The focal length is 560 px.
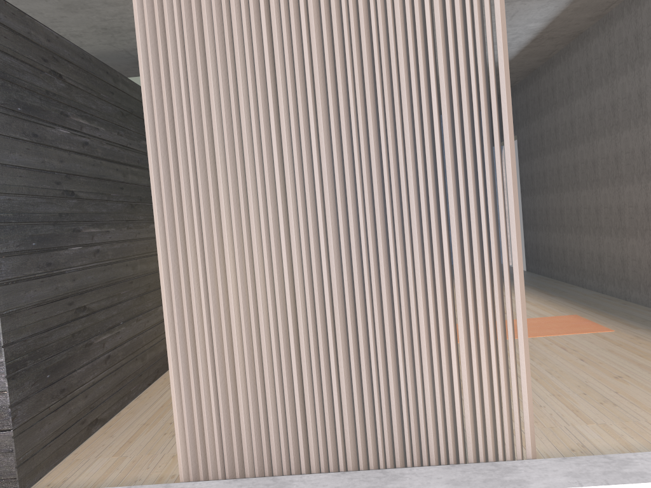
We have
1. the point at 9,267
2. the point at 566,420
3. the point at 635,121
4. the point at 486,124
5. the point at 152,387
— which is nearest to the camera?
the point at 486,124

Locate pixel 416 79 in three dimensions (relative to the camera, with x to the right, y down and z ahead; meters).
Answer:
(0.27, -0.49, 1.70)

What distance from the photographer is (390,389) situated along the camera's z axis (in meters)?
1.74

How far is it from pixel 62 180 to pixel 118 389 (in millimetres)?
1296

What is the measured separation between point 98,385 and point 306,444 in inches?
71.1

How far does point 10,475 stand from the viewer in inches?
91.8

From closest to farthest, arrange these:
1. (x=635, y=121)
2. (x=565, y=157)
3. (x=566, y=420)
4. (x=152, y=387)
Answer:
(x=566, y=420), (x=152, y=387), (x=635, y=121), (x=565, y=157)

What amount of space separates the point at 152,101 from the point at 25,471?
1.72m

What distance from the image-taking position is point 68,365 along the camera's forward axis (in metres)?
2.82

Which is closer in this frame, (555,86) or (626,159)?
(626,159)

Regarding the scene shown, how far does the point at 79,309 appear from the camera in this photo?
2970 mm

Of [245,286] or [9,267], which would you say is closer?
[245,286]

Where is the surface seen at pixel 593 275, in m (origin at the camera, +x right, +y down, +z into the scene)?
(2.94, 0.34, 6.18)

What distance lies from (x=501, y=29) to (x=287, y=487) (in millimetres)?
1497

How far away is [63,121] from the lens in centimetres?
298

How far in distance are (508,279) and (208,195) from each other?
0.96 meters

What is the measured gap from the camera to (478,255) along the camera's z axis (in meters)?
1.71

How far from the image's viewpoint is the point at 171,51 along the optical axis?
172cm

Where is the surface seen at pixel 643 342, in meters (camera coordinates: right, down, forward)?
(2.20, 0.68, 3.90)

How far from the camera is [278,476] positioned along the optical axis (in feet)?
5.70

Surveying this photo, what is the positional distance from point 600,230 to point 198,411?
5.33 metres

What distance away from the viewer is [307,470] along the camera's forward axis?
69.8 inches

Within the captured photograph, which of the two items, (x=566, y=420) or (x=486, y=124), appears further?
(x=566, y=420)
